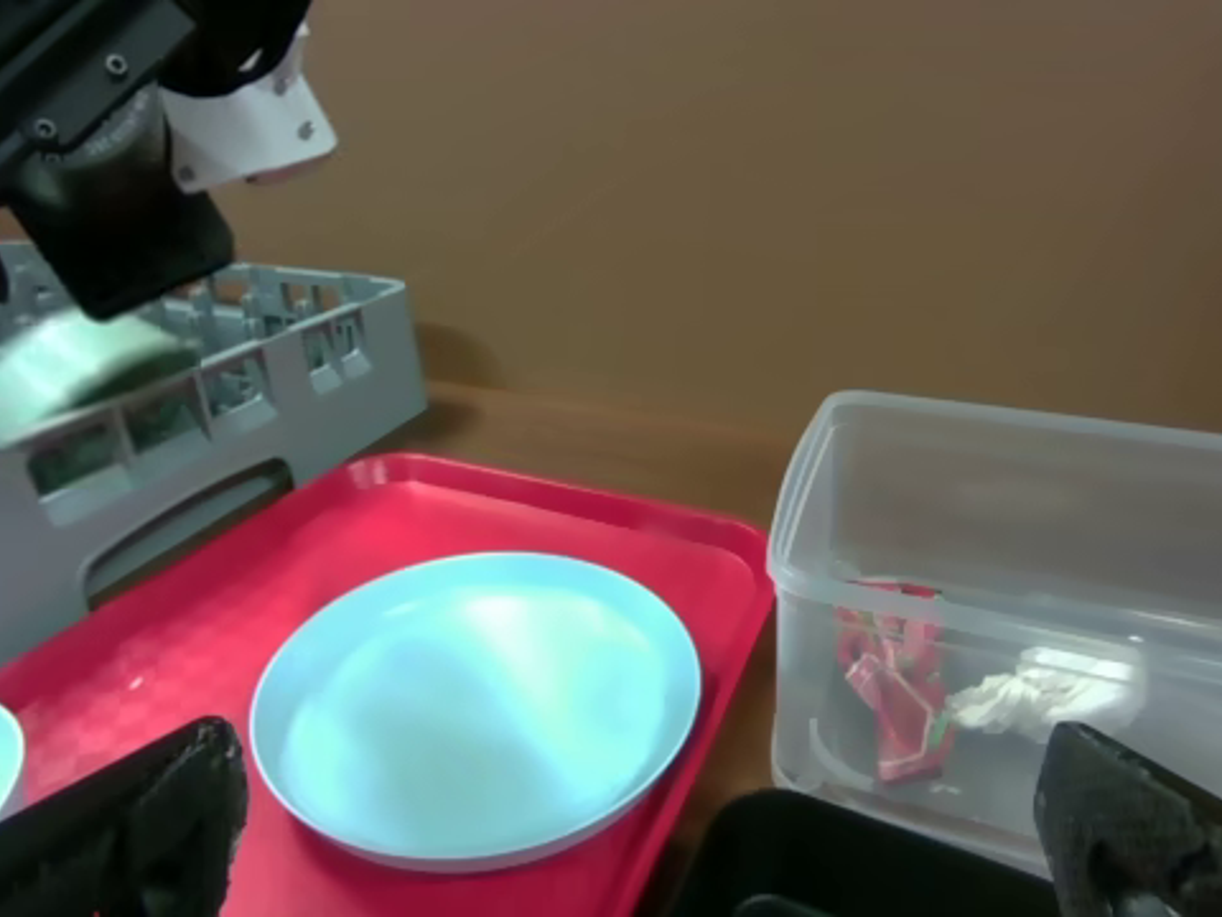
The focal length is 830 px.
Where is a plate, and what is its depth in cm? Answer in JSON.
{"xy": [477, 699], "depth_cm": 36.1}
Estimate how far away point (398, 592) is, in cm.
41.1
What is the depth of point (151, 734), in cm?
34.2
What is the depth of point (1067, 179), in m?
0.499
